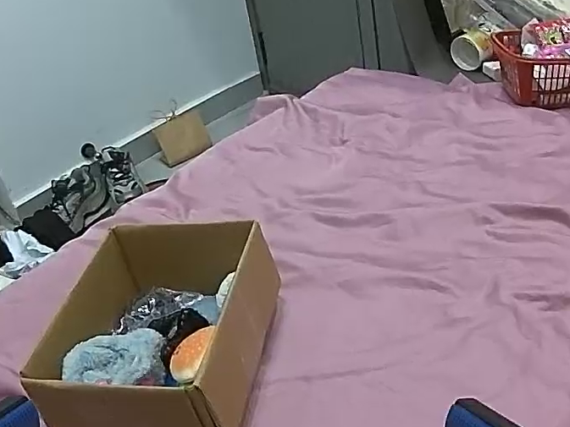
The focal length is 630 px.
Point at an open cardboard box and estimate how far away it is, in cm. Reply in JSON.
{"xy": [136, 415], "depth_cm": 43.8}
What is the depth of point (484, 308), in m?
0.512
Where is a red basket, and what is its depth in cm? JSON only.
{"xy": [565, 64], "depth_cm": 74.2}
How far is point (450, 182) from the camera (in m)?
0.671
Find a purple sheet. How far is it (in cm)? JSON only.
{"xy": [518, 284], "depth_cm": 52.2}
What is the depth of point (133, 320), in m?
0.542
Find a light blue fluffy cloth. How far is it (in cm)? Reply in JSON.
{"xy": [107, 354], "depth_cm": 49.5}
